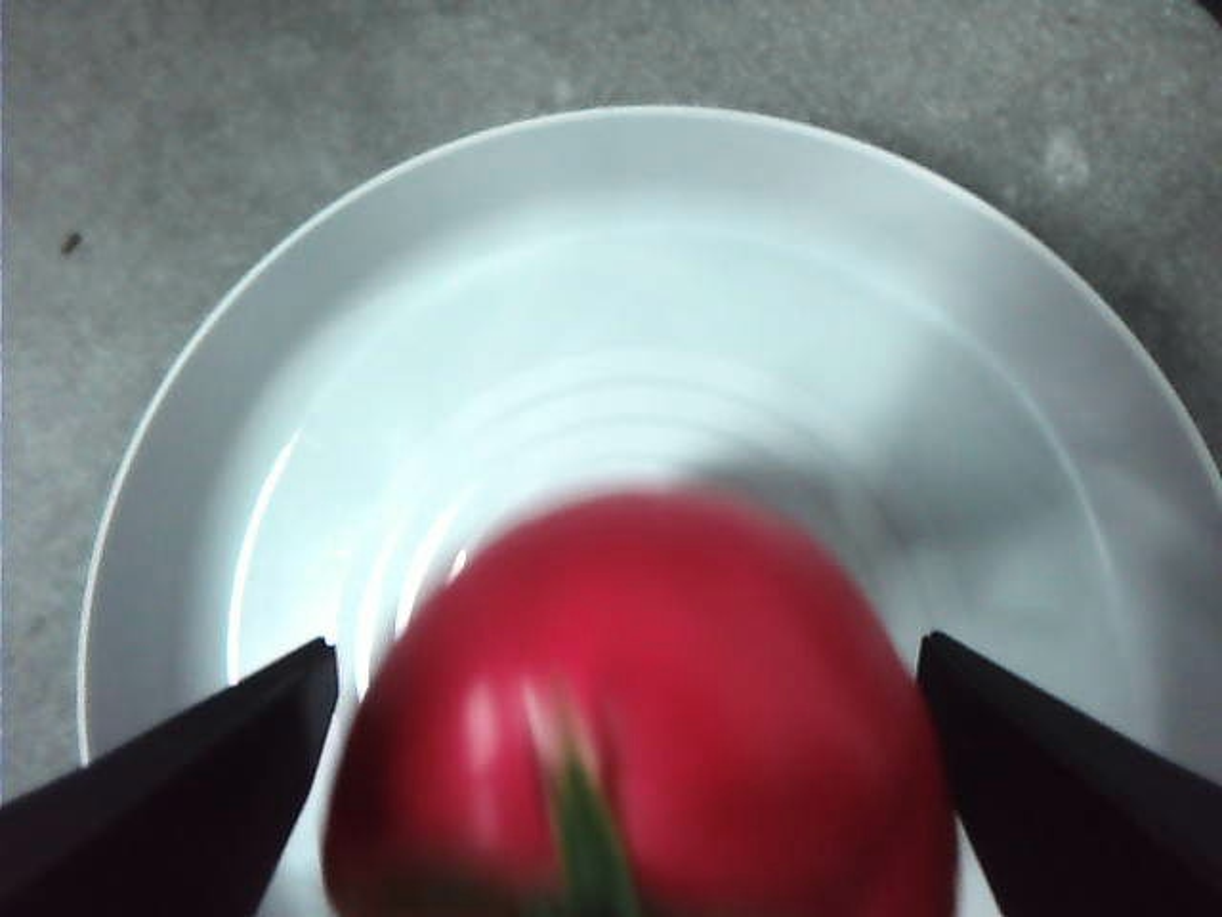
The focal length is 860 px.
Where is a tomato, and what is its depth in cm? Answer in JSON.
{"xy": [650, 707], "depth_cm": 8.5}
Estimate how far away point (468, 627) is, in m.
0.092
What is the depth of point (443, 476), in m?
0.156
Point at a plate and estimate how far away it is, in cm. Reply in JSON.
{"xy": [631, 285], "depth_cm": 15.2}
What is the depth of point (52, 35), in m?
0.178
